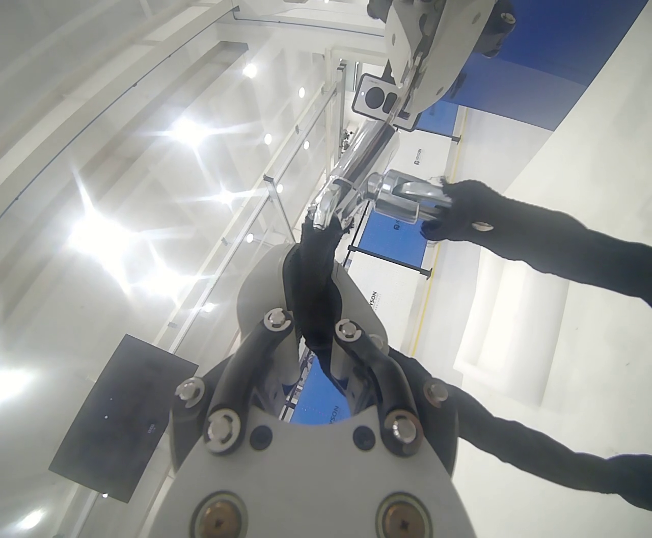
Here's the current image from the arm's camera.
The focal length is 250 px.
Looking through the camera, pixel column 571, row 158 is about 0.36m away.
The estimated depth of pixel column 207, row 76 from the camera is 3.88m.
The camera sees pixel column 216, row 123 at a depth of 4.05m.
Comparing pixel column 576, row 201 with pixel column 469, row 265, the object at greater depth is pixel column 469, row 265.
